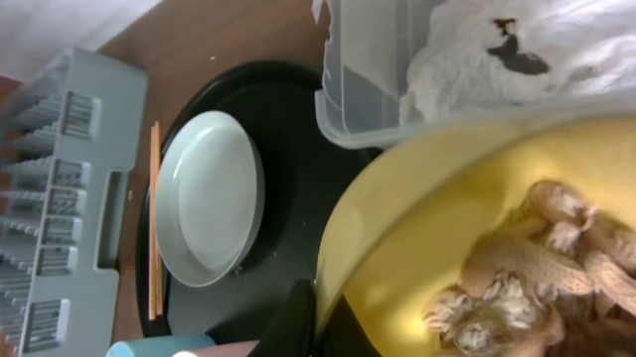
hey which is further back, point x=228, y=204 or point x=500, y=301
Point x=228, y=204.
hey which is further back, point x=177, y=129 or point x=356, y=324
Point x=177, y=129.
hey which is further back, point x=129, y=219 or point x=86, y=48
Point x=86, y=48.
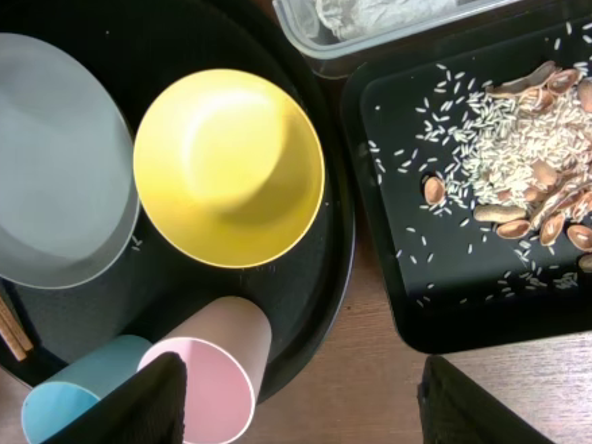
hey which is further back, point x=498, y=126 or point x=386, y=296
Point x=386, y=296.
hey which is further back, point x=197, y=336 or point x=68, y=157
Point x=68, y=157.
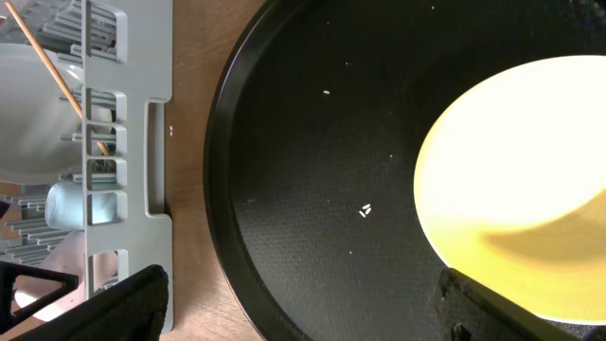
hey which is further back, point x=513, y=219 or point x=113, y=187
Point x=113, y=187.
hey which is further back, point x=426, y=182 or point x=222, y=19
Point x=222, y=19.
